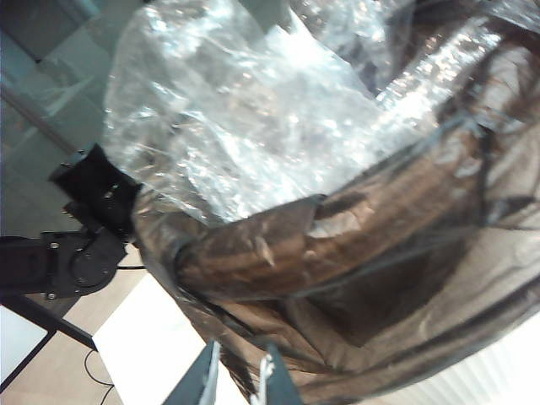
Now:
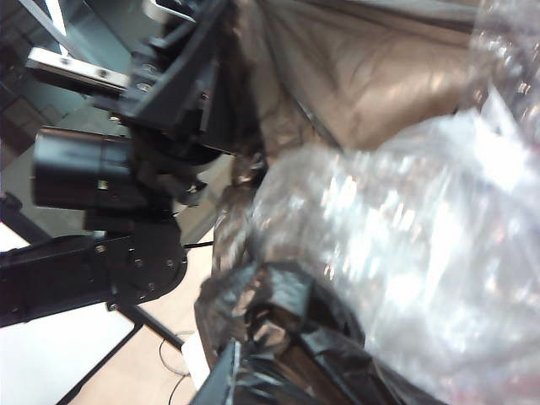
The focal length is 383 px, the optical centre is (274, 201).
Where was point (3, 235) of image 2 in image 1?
out of view
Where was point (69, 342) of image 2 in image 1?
out of view
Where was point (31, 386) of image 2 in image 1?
out of view
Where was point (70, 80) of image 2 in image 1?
moved
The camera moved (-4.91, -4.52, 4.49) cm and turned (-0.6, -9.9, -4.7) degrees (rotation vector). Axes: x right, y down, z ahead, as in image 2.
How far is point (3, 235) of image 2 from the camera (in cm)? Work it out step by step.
In image 1: out of view, so can't triangulate
Estimated depth ≈ 80.4 cm
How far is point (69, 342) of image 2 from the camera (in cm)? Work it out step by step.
In image 1: out of view, so can't triangulate
Estimated depth ≈ 88.7 cm
